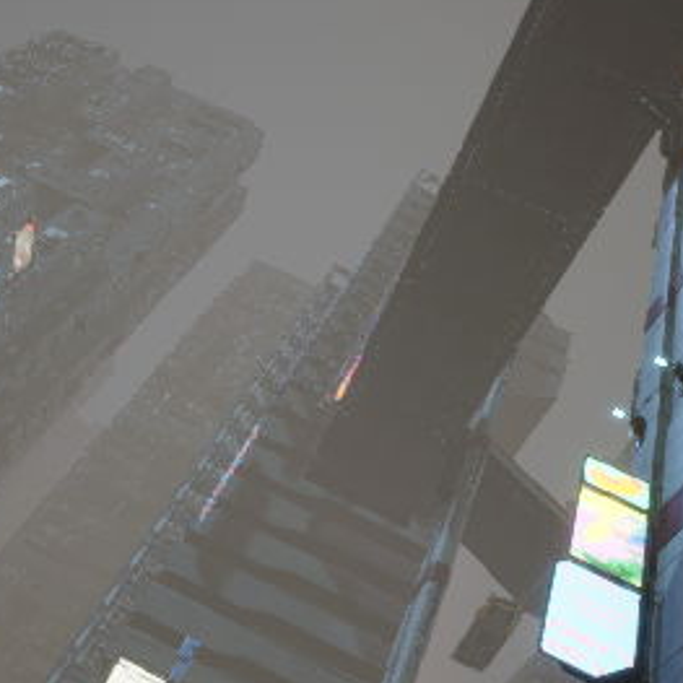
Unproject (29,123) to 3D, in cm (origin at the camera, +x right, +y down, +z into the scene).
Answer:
(-2747, -1861, 7397)

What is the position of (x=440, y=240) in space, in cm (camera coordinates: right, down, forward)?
(366, -376, 3763)

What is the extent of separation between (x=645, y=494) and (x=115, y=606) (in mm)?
35291

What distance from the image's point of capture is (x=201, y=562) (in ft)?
130

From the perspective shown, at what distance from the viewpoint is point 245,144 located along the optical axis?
83676 mm

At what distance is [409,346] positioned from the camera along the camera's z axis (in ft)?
132

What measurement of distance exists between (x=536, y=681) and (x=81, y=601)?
36.4m

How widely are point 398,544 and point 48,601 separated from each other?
113ft

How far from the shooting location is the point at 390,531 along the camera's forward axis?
45.9m

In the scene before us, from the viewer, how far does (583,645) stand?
1153 centimetres

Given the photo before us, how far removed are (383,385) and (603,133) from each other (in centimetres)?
1373

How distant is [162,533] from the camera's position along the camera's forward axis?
48311 millimetres

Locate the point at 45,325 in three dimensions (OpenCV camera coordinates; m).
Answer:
(-19.61, -1.05, 53.67)

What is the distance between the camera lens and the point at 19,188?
6015 centimetres

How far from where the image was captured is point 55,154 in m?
71.5

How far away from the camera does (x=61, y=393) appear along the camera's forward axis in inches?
2384

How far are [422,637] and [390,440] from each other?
15061mm

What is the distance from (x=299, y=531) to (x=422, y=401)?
9.27m
